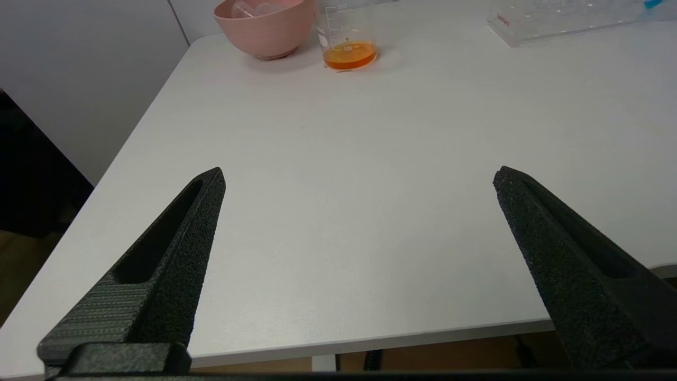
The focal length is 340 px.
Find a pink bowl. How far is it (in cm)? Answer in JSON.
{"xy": [268, 36], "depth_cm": 46.6}
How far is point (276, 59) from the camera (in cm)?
51.0
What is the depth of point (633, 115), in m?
0.30
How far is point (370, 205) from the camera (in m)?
0.28
